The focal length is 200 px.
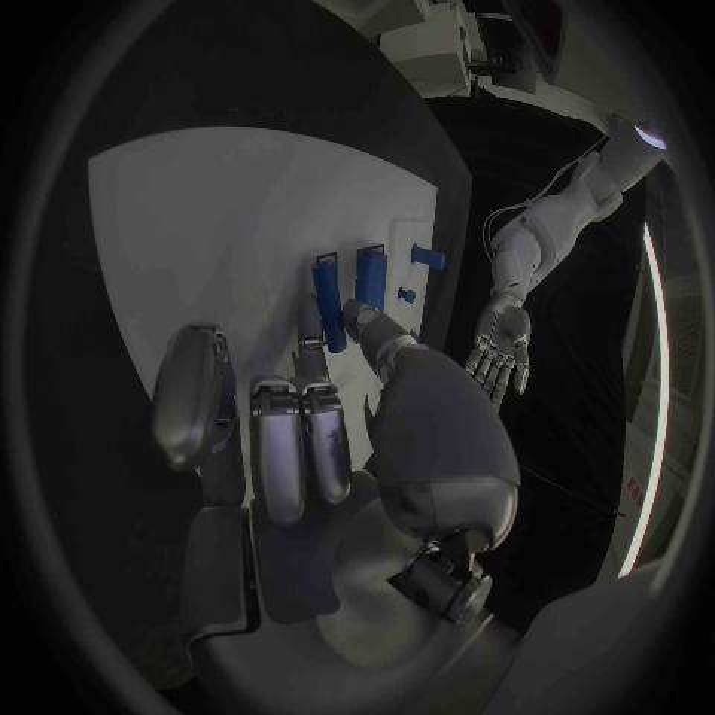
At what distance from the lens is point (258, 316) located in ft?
0.39

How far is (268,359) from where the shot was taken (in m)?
0.13

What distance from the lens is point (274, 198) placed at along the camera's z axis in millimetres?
100

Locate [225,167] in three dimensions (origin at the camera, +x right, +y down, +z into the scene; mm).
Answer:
(-65, -77, 72)

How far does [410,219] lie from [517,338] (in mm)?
240

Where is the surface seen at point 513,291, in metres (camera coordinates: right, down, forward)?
(0.309, -0.101, 0.307)

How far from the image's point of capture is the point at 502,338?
31.5 cm

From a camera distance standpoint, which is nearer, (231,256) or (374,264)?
(231,256)

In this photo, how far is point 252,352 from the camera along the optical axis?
0.396 ft

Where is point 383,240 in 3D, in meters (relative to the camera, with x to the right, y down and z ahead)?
(0.033, -0.099, 0.199)

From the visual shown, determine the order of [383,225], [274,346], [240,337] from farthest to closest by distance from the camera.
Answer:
[383,225], [274,346], [240,337]

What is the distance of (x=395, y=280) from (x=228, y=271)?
0.19 m

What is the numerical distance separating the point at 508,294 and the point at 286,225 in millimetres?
405

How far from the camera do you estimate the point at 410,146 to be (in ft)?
0.62

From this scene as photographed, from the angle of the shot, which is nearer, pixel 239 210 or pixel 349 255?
pixel 239 210

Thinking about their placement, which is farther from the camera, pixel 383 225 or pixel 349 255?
pixel 383 225

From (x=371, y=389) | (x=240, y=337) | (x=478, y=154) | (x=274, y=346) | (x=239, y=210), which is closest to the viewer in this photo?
(x=239, y=210)

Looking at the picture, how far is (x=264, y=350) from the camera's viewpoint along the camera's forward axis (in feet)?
0.42

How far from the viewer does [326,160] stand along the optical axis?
11.7 centimetres

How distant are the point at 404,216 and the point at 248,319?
205 mm

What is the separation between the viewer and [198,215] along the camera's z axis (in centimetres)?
7.1

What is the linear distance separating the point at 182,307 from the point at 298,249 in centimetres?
7.9

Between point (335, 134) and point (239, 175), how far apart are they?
0.08m
